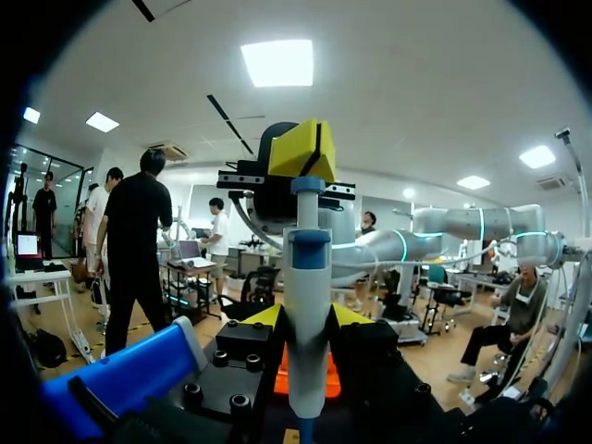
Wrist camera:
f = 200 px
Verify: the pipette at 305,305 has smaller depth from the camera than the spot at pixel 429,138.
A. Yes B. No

A

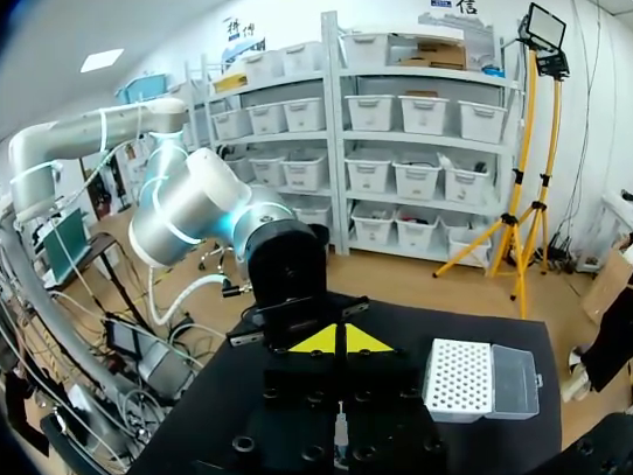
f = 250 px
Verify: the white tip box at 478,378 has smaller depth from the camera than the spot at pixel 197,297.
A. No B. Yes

B

